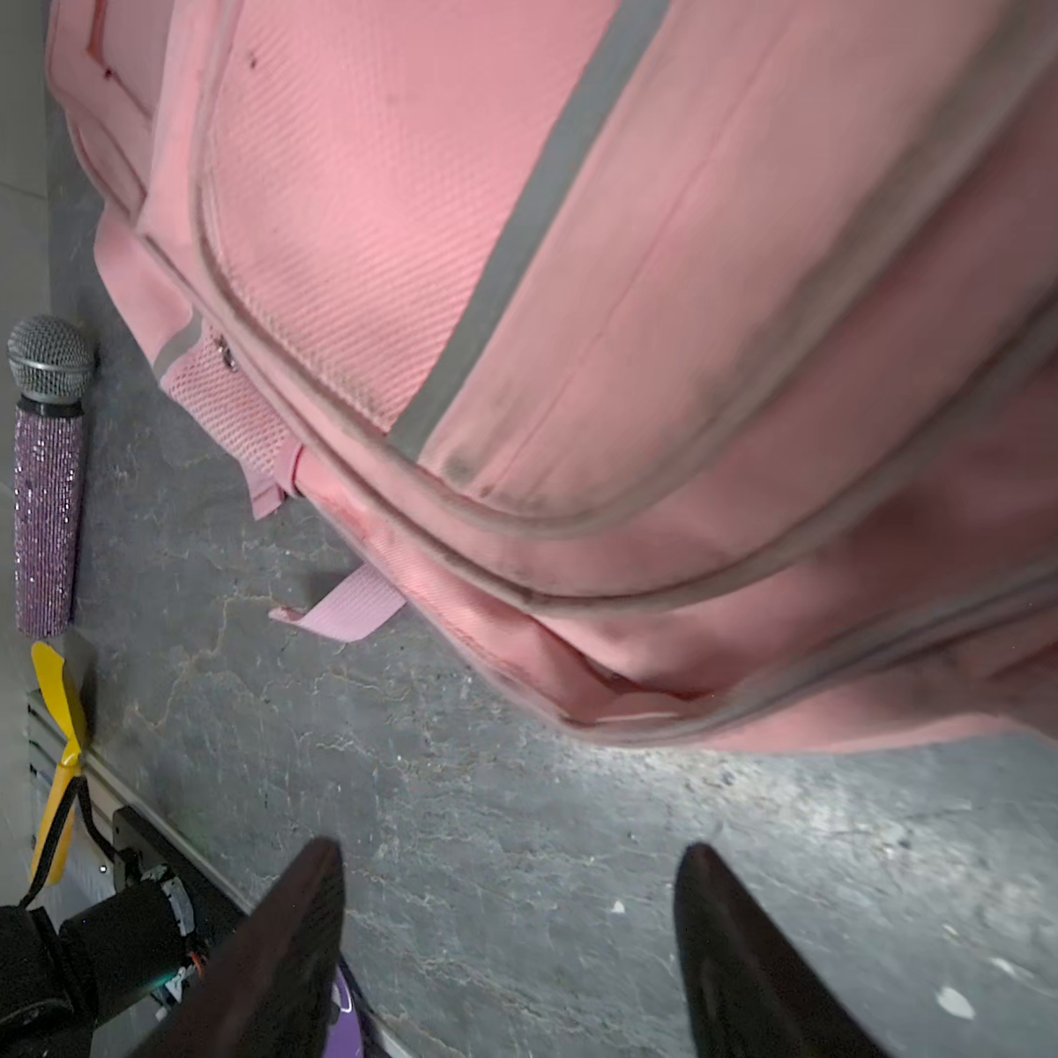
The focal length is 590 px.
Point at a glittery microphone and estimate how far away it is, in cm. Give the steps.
Position in the image: (48, 475)
Opposite edges: (50, 315), (61, 634)
Size in pixels = √((61 - 50)² + (634 - 315)²) = 319 px
Real size ≈ 24.4 cm
Distance from the camera = focal length × real size / size in pixels = 590 × 24.4 / 319 = 45.1 cm
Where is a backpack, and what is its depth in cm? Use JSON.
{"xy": [707, 365], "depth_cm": 11.2}
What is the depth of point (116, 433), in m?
0.429
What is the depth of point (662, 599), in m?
0.132
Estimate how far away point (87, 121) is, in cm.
24.2
